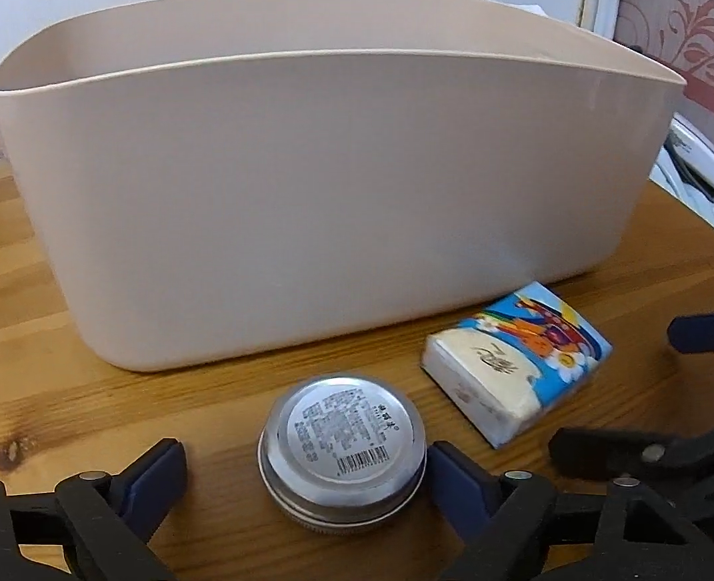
Operator: Report the depth value at the spot at pixel x=175, y=561.
Robot: 0.125 m.
Operator: Depth to the spot at pixel x=275, y=40, please.
Robot: 0.280 m.
Operator: Work out how far the spot at pixel x=592, y=243 is from the camera's viewpoint.
Robot: 0.217 m.
Operator: Tell me how far into the scene the spot at pixel x=15, y=219 sits, measured from the camera.
Robot: 0.261 m.
Operator: From the camera, how far is the spot at pixel x=365, y=37?
Robot: 0.302 m.
Operator: How far apart are the spot at pixel x=223, y=395 and the spot at pixel x=275, y=40 in real space, point to point?
Robot: 0.222 m.
Operator: Which is nearest the camera out of the spot at pixel x=223, y=395 and the spot at pixel x=627, y=252?
Robot: The spot at pixel x=223, y=395.
Operator: Measure the straight-line distance from the spot at pixel x=365, y=37 to the spot at pixel x=627, y=252.
Robot: 0.216 m.
